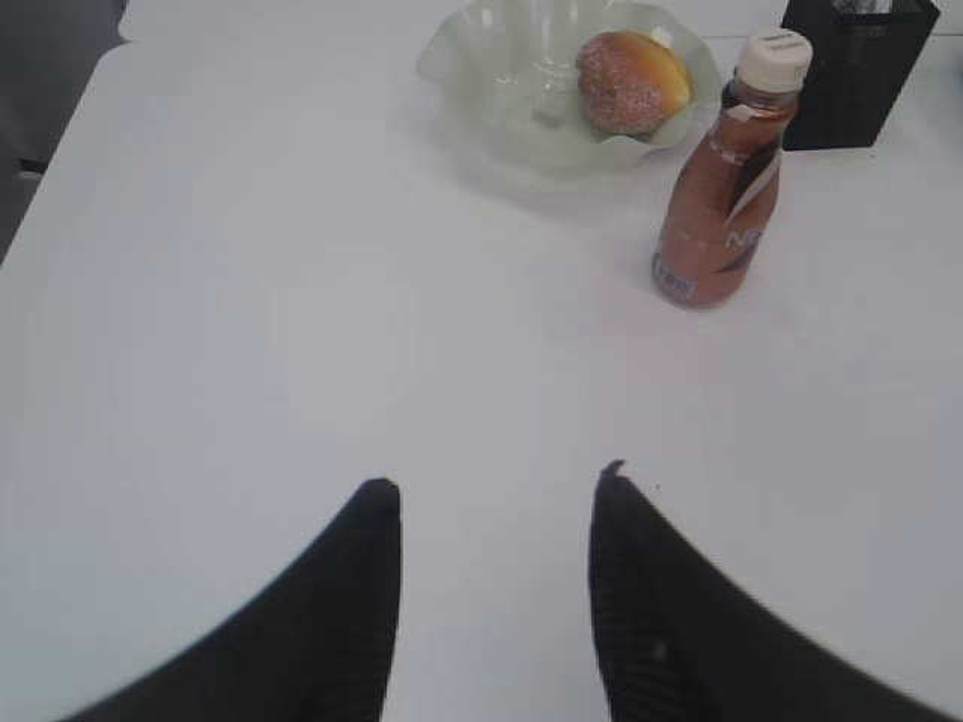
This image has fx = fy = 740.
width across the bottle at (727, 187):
4.7 cm
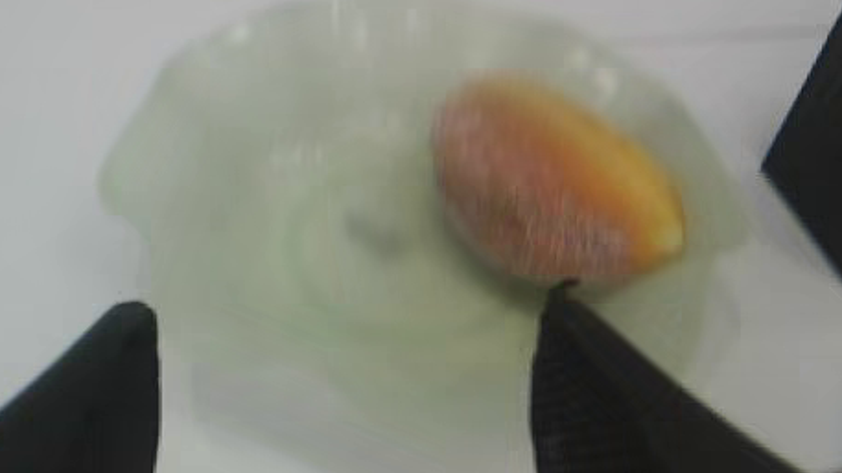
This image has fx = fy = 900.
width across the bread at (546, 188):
6.3 cm
